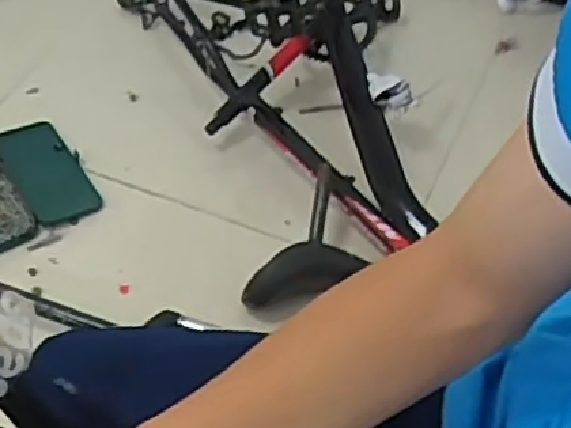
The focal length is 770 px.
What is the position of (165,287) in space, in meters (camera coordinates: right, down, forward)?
(-0.195, 0.117, 1.220)

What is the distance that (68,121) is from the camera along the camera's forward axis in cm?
142.4

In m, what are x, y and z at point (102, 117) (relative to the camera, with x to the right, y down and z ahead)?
(-0.346, -0.181, 1.441)

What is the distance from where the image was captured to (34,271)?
120.3 cm

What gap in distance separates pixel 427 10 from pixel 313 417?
1.40 m

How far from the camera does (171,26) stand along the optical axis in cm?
157.2

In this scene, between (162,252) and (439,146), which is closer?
(162,252)

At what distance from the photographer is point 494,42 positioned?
5.545 ft

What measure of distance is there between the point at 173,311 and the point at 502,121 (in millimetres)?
698

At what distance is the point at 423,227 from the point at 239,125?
0.37 metres

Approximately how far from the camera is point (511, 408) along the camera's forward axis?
1.610 feet

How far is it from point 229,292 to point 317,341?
0.84 meters

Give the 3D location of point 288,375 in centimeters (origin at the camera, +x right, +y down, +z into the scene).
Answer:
(0.0, 8.3, 39.9)

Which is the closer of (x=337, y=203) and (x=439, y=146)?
(x=337, y=203)

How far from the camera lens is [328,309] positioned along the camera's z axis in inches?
16.00

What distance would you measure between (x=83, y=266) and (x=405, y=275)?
0.91 m

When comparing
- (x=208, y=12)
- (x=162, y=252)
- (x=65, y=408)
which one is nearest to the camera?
(x=65, y=408)

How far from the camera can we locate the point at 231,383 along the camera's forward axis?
407 mm

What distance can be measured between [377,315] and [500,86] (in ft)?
3.92

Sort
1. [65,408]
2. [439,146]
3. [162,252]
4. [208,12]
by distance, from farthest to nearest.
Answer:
[208,12] > [439,146] > [162,252] > [65,408]

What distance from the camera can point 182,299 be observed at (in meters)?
1.21

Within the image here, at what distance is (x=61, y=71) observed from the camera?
151.8 centimetres
